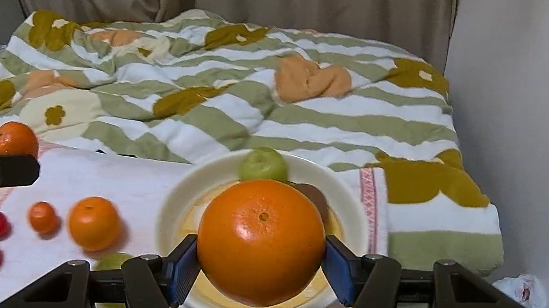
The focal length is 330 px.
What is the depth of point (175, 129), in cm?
69.1
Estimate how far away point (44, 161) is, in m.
0.415
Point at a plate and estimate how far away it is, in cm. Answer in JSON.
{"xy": [174, 209], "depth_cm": 32.7}
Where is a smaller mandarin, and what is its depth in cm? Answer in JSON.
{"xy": [43, 218], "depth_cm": 31.0}
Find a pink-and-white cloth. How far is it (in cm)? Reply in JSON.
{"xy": [120, 173], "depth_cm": 39.7}
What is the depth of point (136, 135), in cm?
76.8
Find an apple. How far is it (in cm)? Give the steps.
Pixel: (263, 164)
Edge pixels: (241, 163), (287, 165)
Apparent size = √((287 − 241)² + (165 − 163)²) = 46 px
Real size ≈ 4.8 cm
Depth = focal length × real size ÷ apparent size = 330 × 4.8 ÷ 46 = 34.4 cm
